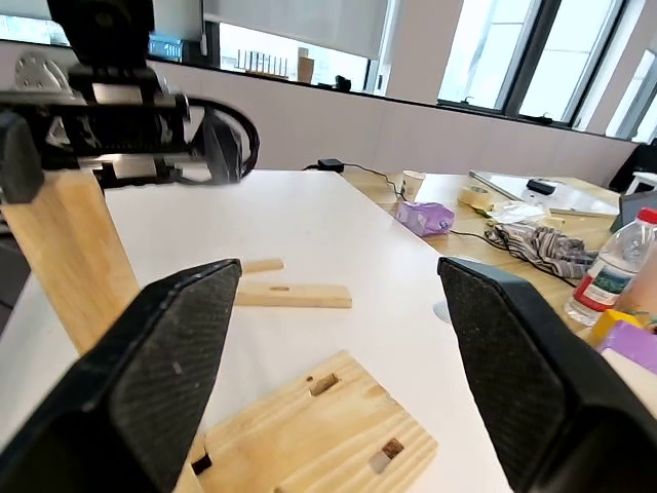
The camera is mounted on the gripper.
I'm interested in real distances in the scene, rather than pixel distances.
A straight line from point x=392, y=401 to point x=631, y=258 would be 49 cm long.
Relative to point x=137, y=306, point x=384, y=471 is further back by 19 cm.
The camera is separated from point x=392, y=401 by 31 cm.
